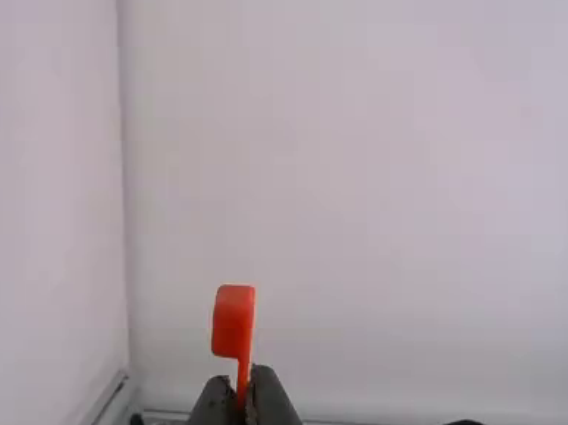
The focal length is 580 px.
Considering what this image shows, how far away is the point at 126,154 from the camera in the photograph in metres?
0.906

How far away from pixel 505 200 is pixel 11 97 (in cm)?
70.1

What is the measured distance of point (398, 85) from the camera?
0.867m

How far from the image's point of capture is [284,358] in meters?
0.953

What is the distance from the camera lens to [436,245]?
0.908m

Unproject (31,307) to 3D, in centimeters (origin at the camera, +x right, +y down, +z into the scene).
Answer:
(-27.6, 10.4, 60.9)

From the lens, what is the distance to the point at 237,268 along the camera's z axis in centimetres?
93.0

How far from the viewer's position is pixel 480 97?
86.4cm

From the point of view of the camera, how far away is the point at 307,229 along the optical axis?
91.4 cm

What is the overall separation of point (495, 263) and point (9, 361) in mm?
696

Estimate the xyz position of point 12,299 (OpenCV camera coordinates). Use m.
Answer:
(-0.278, 0.090, 0.567)

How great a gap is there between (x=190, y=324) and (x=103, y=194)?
0.269 m

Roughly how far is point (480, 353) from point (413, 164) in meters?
0.321

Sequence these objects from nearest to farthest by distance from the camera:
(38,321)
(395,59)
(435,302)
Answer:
1. (38,321)
2. (395,59)
3. (435,302)

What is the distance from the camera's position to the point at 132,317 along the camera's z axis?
3.119 feet

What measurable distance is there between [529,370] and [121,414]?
632mm

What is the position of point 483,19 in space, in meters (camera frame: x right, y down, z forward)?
(0.288, -0.281, 0.844)

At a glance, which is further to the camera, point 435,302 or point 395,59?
point 435,302

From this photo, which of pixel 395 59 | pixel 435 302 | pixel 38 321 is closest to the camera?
pixel 38 321

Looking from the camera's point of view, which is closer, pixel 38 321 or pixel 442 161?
pixel 38 321

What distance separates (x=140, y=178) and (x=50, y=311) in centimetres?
31.1

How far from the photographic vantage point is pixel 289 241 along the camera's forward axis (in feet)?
3.013

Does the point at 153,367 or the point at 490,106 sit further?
the point at 153,367
